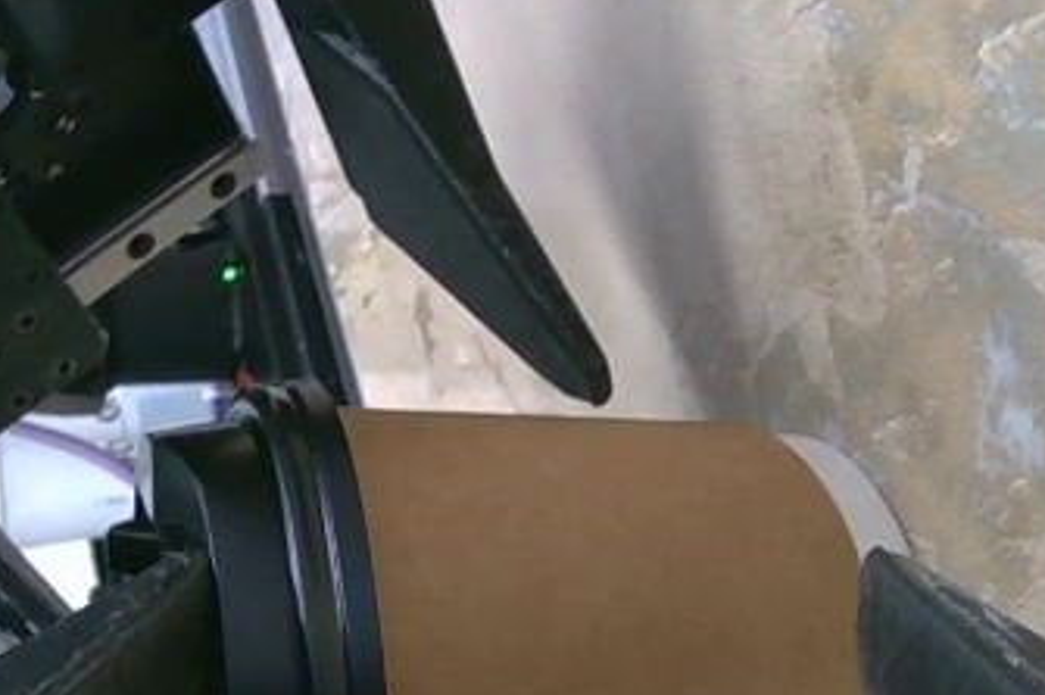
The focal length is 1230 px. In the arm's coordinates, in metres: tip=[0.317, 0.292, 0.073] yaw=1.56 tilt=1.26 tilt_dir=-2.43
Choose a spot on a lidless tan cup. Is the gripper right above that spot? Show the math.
Lidless tan cup: pixel (544, 656)
Where the gripper would land: (546, 574)
Gap right in the picture ≈ 0.001 m
Gap up in the picture ≈ -0.009 m
Picture right, in the arm's axes = (cos(yaw), sin(yaw)) = (cos(1.56), sin(1.56)) = (0.011, 1.000)
Picture up, in the arm's axes = (-sin(yaw), cos(yaw)) = (-1.000, 0.011)
Move = gap right × picture right + gap up × picture up = 0.001 × (0.011, 1.000) + (-0.009) × (-1.000, 0.011) = (0.009, 0.001) m
Target = tip + move = (0.317, 0.292) + (0.009, 0.001) = (0.326, 0.293) m
Length of the move = √(0.009² + 0.001²) = 0.009 m
Lined up (within 0.02 m)? 0.009 < 0.02, so yes
